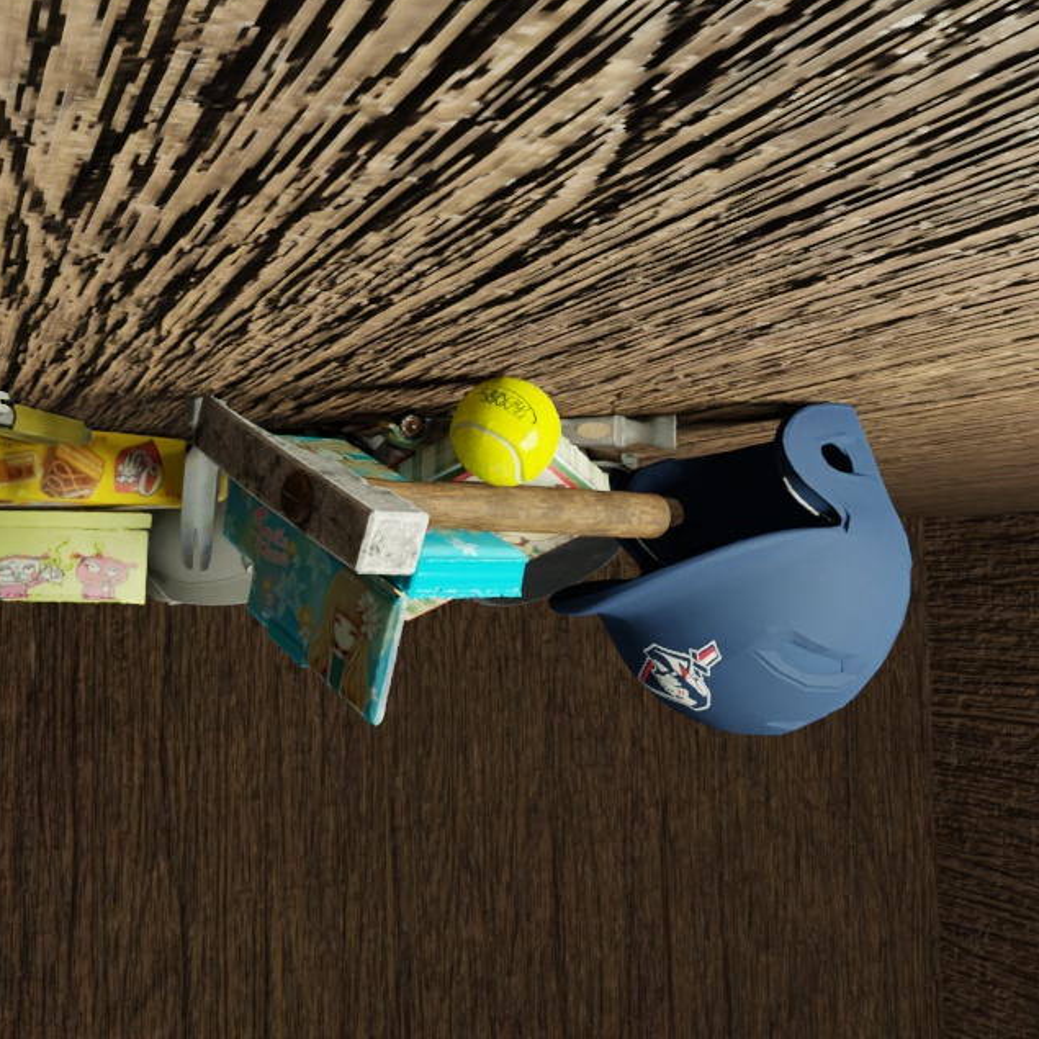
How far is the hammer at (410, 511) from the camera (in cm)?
96.6
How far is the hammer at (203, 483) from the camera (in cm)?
114.8
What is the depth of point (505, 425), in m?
0.878
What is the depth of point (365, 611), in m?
0.958
